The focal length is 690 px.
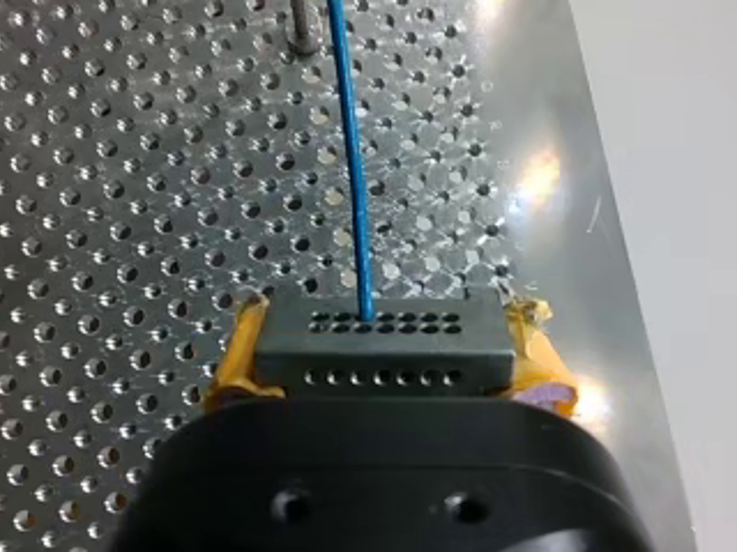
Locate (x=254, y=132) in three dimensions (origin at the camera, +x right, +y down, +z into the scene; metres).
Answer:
(-0.054, -0.068, 0.330)

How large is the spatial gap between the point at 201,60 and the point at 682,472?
30.1 centimetres

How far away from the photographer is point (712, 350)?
1.088 ft

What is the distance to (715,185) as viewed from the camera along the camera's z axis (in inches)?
13.46

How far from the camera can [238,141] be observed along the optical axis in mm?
329

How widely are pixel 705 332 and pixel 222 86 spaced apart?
262mm

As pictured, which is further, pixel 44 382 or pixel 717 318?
pixel 717 318

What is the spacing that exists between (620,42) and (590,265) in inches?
4.64

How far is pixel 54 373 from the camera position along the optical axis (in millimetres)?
316

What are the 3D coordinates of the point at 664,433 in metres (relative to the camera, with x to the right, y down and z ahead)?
(0.137, 0.073, 0.316)

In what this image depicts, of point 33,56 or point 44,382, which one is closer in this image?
point 44,382

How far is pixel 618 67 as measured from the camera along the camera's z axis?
1.143 ft

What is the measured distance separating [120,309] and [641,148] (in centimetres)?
26.3

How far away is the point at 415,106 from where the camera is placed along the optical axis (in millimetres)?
334

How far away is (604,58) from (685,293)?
12.4 cm

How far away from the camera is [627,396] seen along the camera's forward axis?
0.318 meters

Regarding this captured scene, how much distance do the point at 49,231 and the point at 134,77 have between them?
0.083 m

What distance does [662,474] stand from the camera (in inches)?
12.33

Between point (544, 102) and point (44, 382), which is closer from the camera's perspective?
point (44, 382)

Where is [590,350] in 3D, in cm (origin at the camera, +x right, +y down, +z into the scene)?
(10.4, 3.5, 32.0)

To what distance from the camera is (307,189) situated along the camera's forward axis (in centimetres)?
32.7
